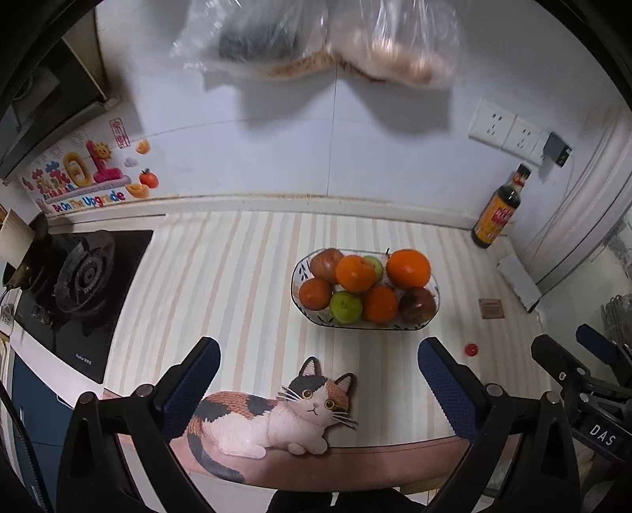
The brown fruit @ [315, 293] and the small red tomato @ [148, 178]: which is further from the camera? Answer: The small red tomato, by depth.
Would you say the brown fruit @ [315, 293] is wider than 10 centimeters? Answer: No
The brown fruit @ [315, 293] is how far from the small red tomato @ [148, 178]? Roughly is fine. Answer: Around 50 centimeters, point to point.
